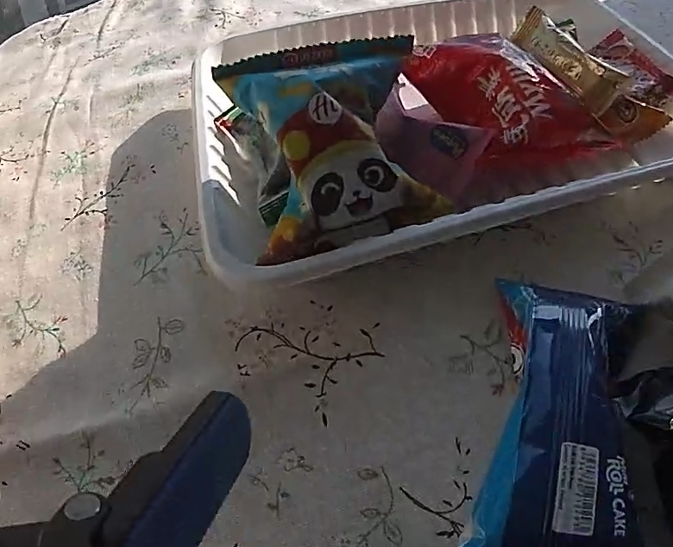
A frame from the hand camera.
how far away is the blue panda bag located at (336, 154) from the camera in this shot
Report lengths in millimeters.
179 mm
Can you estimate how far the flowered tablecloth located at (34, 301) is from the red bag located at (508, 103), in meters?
0.242 m
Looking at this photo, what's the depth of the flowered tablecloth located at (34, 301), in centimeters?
22.8 cm
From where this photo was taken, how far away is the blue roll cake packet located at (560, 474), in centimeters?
12.0 cm
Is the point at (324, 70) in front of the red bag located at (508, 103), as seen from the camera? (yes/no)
Yes
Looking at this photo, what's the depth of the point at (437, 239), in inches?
7.3 in
